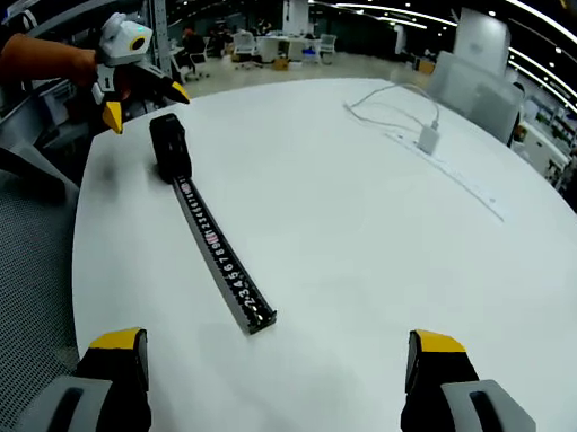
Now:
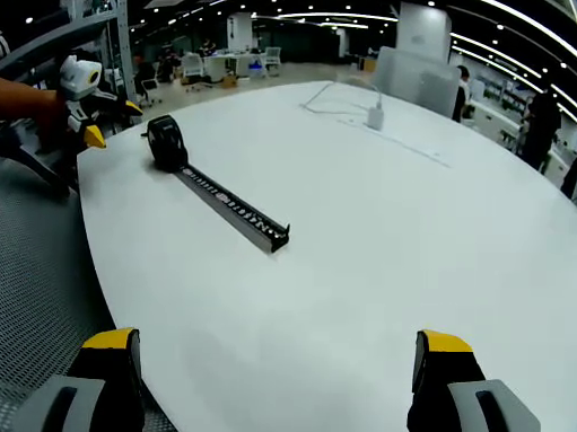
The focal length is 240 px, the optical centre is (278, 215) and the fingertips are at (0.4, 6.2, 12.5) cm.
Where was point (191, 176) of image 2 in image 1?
[187, 196]
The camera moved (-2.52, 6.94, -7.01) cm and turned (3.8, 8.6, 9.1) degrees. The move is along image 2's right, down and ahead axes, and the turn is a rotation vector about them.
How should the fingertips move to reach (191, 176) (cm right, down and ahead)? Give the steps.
Same point in image 1: (187, 196)
Lens distortion: small
Corrected for the turn = (187, 196) rotated by (-3.8, -8.6, -9.1) degrees = (142, 230)
Shift in y = 230 - 176 = 54 px
Pixels from centre = 230 - 215 = 15 px
Depth = (focal length · move down - pixels from centre · move ahead) / shift = (240 · 6.94 - 15 · (-7.01)) / 54 = (1665.6 - (-105.15)) / 54 = 1770.75 / 54 = 32.8 cm
Right of the camera ≈ -12.6 cm
Down from the camera ≈ -5.7 cm
From the fingertips = (right, down, depth) - fingertips = (-12.6, -5.7, 32.8) - (0.4, 6.2, 12.5) = (-13.0, -11.9, 20.3) cm
Between the fingers? no
